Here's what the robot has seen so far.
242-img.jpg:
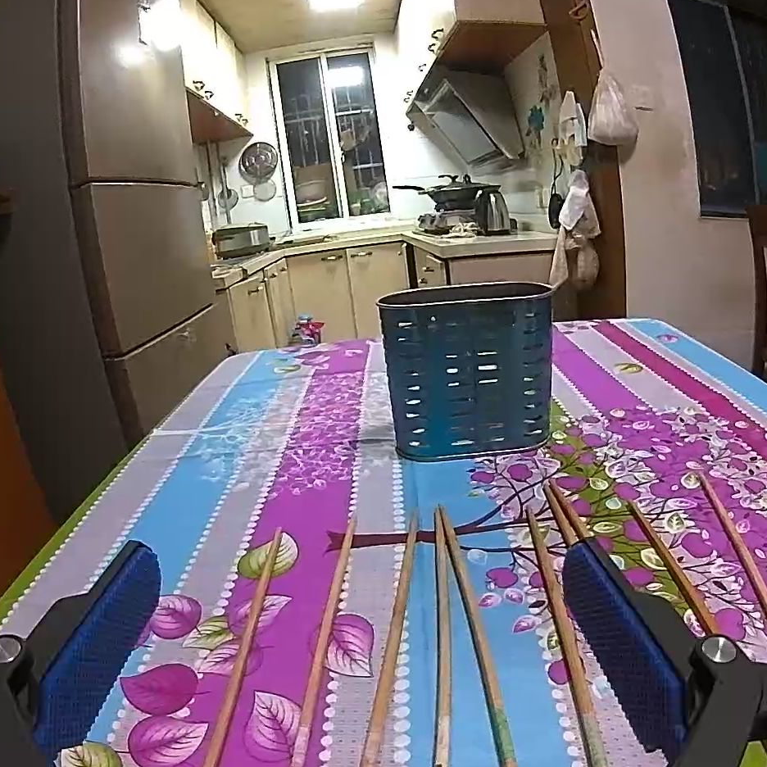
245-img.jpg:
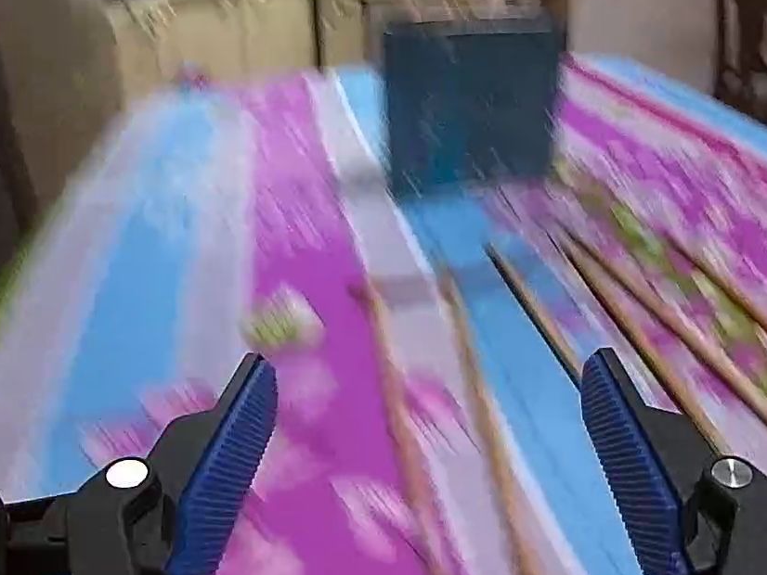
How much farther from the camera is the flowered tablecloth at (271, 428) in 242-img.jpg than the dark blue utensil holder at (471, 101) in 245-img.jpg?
13.7 cm.
